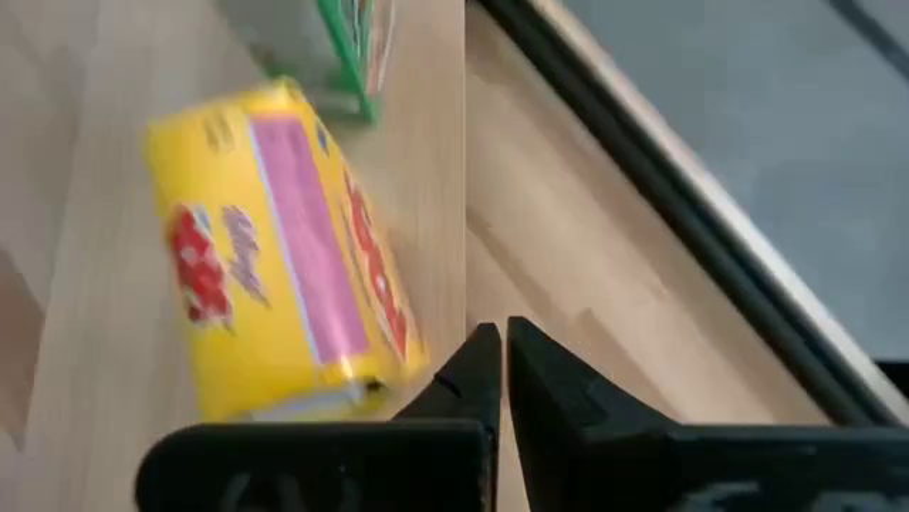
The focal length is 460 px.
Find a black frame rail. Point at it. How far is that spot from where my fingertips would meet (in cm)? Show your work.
Where the fingertips would meet: at (507, 335), depth ≈ 10.9 cm
Black frame rail: at (854, 407), depth ≈ 24.6 cm
Forward = object depth − fingertip depth = 24.6 − 10.9 = 13.7 cm
Right of the fingertips ≈ 20.0 cm
Down from the fingertips ≈ 6.3 cm
Straight-line distance = √(forward² + right² + down²) = √(13.7² + 20.0² + 6.3²) = 25.0 cm
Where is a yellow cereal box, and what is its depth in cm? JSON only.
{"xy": [301, 327], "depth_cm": 8.8}
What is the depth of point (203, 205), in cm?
8.9
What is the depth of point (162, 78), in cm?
23.4
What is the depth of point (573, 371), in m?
0.075
